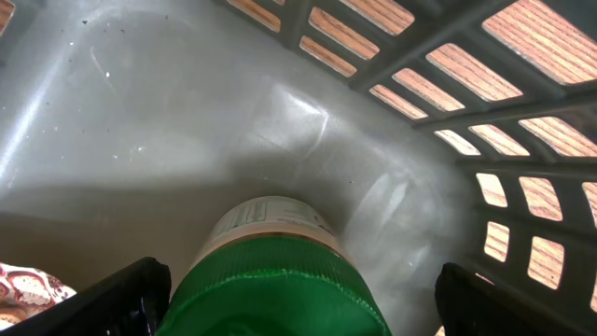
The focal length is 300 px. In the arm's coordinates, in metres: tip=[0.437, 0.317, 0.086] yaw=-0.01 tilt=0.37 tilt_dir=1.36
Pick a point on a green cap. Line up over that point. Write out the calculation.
Green cap: at (272, 287)
Going straight down, the gripper lands at: (297, 276)
Offset right in the picture ≈ -0.008 m
Offset up in the picture ≈ 0.009 m (as if seen from straight overhead; perspective puts the point's pixel below the landing spot)
Picture right, in the arm's axes = (cos(yaw), sin(yaw)) = (cos(-0.01), sin(-0.01)) = (1.000, -0.010)
Picture up, in the arm's axes = (-sin(yaw), cos(yaw)) = (0.010, 1.000)
Move = offset right · picture right + offset up · picture up = -0.008 · (1.000, -0.010) + 0.009 · (0.010, 1.000) = (-0.008, 0.009) m
New position = tip + move = (0.437, 0.317) + (-0.008, 0.009) = (0.429, 0.326) m
Length of the move = √((-0.008)² + 0.009²) = 0.012 m
Lined up before the move (within 0.02 m)? 0.012 < 0.02, so yes
